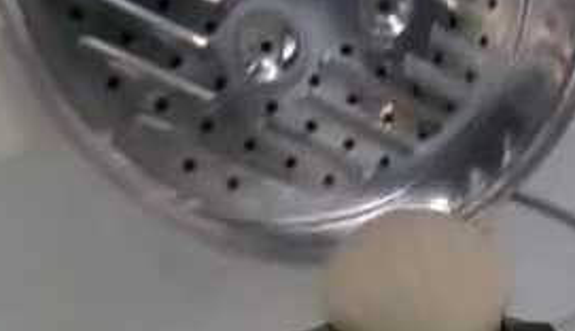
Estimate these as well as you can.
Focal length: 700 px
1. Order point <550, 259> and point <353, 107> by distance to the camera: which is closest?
Should be point <353, 107>.
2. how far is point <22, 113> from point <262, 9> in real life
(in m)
It comes to 0.206 m.
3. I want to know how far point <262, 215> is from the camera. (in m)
Around 0.383 m.
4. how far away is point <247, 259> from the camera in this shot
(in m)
I'd say 0.554 m.
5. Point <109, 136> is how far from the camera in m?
Approximately 0.349 m.
